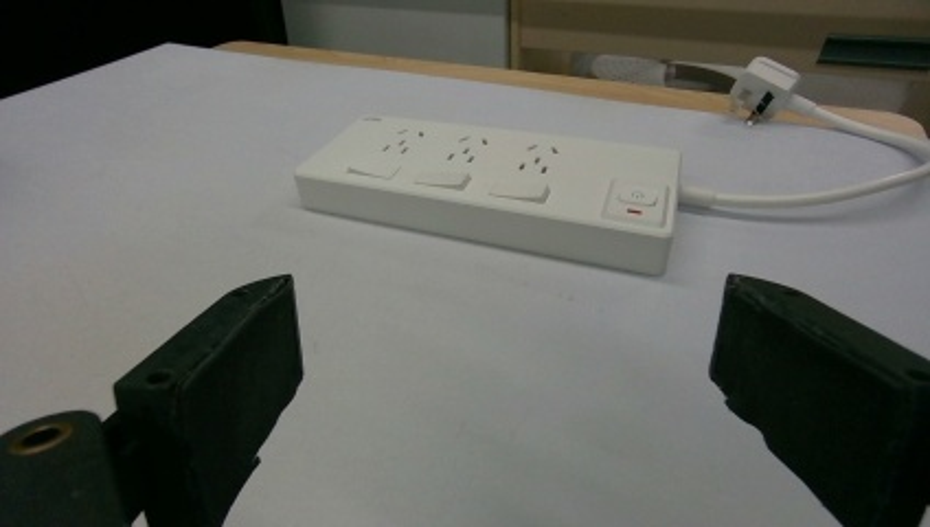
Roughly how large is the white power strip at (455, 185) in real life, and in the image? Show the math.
Real size ≈ 21.2 cm
Endpoints: (299, 166), (674, 213)
Apparent size = sqrt((674 - 299)^2 + (213 - 166)^2) = 378 px
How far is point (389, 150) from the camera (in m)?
0.296
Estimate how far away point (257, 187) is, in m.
0.320
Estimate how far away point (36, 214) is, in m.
0.312
